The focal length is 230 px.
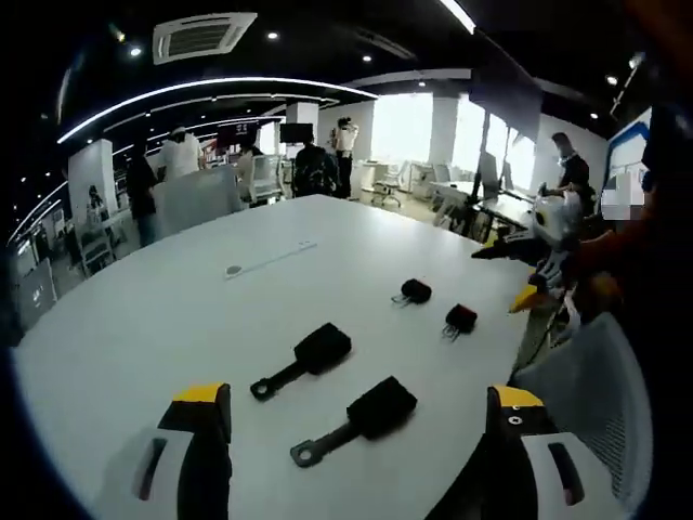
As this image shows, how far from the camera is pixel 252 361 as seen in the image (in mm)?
304

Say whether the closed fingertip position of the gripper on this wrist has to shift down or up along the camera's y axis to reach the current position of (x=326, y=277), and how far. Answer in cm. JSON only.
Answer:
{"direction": "up", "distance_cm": 5.7}

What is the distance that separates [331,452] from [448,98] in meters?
5.379

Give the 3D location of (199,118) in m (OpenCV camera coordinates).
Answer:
(-4.144, -4.176, 3.859)

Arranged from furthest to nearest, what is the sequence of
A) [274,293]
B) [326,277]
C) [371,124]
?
[371,124] > [326,277] > [274,293]

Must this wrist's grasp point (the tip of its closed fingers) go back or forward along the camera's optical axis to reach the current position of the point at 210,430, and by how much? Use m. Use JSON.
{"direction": "back", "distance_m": 0.060}

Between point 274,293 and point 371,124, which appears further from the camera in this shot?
point 371,124

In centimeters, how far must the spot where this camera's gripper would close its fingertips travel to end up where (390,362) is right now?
22.9

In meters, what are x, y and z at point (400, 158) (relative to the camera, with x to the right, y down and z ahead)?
(0.962, -2.653, 4.590)

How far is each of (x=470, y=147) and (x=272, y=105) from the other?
16.588ft

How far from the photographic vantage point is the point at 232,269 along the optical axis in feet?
1.738

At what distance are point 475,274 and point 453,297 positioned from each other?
173 mm

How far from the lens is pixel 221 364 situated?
0.940 ft

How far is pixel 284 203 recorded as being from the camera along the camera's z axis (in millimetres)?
1196

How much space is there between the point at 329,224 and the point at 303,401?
0.721m

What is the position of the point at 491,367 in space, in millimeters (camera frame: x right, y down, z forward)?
(225, 152, 316)

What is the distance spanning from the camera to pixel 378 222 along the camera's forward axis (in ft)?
3.165

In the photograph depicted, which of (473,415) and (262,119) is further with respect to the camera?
(262,119)

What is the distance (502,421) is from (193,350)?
40.7cm

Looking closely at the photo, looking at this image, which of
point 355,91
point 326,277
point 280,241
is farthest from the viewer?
point 355,91

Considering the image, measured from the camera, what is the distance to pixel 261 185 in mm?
2303

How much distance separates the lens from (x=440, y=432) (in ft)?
0.740

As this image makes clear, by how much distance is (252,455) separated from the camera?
0.181 metres

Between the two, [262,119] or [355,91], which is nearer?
[355,91]

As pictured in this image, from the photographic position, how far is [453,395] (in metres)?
0.274

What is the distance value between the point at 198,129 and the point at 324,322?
22.476ft

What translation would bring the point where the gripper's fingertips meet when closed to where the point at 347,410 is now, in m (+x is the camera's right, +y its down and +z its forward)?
(-0.016, 0.101, 0.127)
